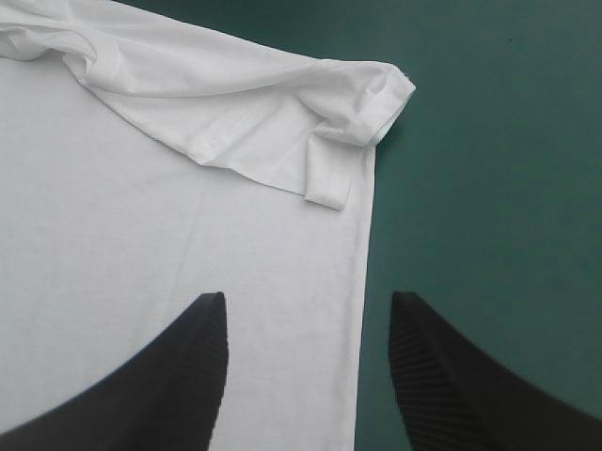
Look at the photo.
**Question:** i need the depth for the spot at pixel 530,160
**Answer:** About 44.7 cm.

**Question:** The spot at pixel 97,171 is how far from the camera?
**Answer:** About 45.4 cm.

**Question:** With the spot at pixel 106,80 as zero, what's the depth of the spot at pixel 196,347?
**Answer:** About -40.5 cm.

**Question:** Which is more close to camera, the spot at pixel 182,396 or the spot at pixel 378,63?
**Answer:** The spot at pixel 182,396.

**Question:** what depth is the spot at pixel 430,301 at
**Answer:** About 38.6 cm.

